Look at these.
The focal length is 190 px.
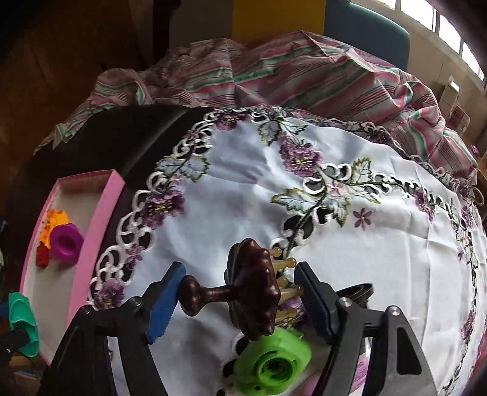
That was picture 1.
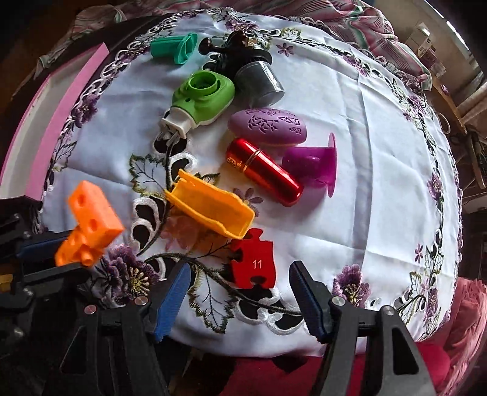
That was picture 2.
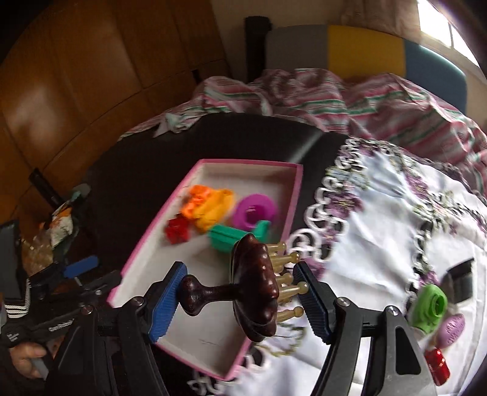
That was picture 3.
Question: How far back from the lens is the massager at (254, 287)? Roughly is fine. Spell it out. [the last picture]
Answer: Eighty-six millimetres.

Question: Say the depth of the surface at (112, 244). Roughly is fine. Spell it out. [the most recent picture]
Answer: Three hundred two millimetres.

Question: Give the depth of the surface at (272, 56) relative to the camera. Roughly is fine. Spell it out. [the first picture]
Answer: Three hundred ninety-seven millimetres.

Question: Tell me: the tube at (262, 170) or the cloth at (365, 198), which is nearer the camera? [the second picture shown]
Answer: The tube.

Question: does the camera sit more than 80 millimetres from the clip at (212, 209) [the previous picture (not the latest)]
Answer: Yes.

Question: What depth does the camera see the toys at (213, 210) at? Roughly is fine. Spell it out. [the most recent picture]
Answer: Two hundred fifty-seven millimetres.

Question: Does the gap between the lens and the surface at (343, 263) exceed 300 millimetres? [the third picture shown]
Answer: No.

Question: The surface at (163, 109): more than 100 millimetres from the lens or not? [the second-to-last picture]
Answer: Yes.

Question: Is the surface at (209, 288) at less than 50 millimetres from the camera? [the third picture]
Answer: No.

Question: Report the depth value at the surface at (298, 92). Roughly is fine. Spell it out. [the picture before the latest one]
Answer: One hundred ninety-one millimetres.

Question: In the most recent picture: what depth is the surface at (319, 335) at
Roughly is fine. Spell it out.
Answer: Sixty-five millimetres.

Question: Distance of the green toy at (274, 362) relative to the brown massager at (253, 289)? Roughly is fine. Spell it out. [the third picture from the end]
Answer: Eighty-two millimetres.

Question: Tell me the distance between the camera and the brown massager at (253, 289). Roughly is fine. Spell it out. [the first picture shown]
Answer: Eighty-eight millimetres.

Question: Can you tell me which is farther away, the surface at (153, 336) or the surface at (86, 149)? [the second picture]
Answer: The surface at (86, 149).

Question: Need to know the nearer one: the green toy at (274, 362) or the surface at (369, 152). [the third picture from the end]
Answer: The green toy at (274, 362).

